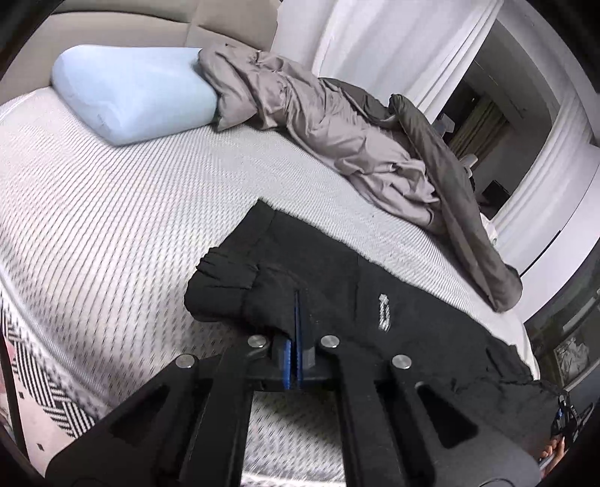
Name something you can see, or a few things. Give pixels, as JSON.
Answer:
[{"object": "pale blue pillow", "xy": [135, 93]}, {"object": "rumpled grey duvet", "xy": [338, 123]}, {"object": "white mattress", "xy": [113, 209]}]

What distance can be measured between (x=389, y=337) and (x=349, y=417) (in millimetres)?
346

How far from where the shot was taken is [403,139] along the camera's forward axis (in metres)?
0.860

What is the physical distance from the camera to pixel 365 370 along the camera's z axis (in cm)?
6.5

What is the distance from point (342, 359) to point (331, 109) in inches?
38.15

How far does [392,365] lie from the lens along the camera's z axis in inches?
2.62

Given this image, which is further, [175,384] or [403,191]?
[403,191]

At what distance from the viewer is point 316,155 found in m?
0.765

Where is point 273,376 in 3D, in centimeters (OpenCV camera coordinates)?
(-0.7, 4.5, 6.7)

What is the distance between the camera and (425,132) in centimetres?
77.6

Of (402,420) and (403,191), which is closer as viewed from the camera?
(402,420)

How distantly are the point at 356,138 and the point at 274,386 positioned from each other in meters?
0.791

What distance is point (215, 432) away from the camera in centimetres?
3.9

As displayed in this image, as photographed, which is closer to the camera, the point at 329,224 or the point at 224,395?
the point at 224,395

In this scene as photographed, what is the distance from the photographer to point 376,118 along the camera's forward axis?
89.5 cm

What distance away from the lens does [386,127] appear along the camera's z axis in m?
0.921

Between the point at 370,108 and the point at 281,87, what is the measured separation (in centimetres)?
45.1

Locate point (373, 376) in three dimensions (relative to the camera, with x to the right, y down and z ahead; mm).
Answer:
(25, 44, 63)
